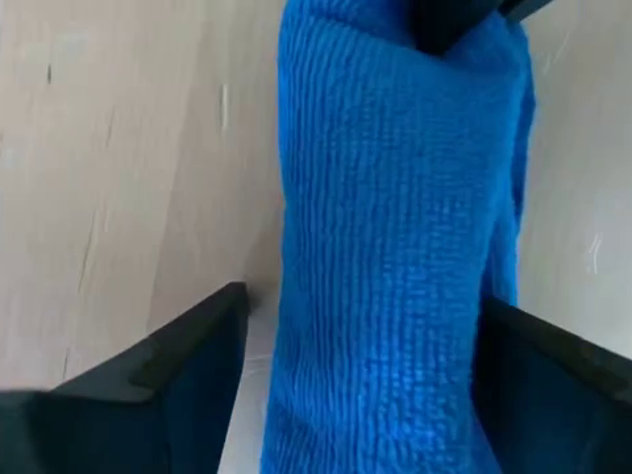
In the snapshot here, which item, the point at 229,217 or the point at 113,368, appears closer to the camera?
the point at 113,368

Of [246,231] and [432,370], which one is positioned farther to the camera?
[246,231]

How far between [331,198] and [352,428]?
0.045 metres

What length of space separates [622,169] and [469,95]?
0.179 feet

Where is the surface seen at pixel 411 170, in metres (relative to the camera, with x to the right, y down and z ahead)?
(0.019, -0.013, 0.085)

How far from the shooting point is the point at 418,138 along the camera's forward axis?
86 millimetres

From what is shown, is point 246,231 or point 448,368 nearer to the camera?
point 448,368

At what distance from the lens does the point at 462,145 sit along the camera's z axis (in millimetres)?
88

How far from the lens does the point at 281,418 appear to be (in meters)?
0.092

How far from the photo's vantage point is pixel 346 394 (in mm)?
84

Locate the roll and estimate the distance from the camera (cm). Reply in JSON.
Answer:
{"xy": [391, 265], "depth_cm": 8.4}

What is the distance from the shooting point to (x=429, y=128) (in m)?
0.087

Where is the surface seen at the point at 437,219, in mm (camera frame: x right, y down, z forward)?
(24, -3, 85)

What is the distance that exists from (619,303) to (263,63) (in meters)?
0.112

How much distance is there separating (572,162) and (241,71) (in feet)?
0.284

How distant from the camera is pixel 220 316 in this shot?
8.5cm

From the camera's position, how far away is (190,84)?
0.101 meters

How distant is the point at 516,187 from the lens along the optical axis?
0.106m
